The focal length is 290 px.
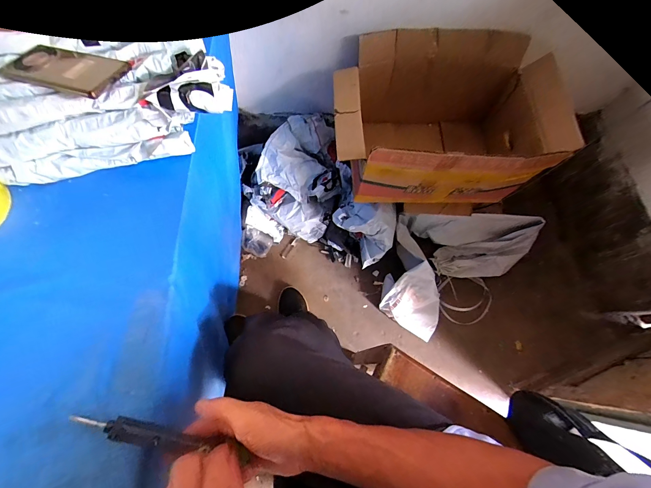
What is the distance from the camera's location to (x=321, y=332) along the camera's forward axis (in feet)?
1.586

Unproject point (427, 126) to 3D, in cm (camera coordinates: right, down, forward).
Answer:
(31.2, -35.9, 90.1)

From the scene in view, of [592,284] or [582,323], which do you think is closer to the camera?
[592,284]

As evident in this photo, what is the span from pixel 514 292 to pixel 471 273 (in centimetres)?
17.6

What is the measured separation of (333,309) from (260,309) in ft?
0.794

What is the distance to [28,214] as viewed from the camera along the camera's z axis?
15.93 inches

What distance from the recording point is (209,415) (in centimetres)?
30.4

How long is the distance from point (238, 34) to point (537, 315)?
4.279 ft

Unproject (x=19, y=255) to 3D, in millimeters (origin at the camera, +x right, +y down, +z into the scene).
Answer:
(-399, 15, 384)

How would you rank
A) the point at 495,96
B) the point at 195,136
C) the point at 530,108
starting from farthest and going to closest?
the point at 495,96 → the point at 530,108 → the point at 195,136

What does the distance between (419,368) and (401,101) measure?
2.371ft

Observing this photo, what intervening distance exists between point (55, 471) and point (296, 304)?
0.674 metres

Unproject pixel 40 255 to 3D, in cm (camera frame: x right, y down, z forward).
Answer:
(-37.5, 1.5, 38.7)

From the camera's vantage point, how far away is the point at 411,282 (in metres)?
0.931

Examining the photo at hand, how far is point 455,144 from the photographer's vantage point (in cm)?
103.0

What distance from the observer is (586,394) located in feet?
2.198

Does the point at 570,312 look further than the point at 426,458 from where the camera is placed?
Yes

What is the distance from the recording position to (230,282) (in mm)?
835

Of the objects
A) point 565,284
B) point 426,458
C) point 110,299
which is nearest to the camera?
point 426,458

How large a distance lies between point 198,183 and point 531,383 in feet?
3.286

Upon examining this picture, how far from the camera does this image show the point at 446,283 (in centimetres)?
99.5

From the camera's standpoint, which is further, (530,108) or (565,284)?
(565,284)

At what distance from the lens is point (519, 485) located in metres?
0.263
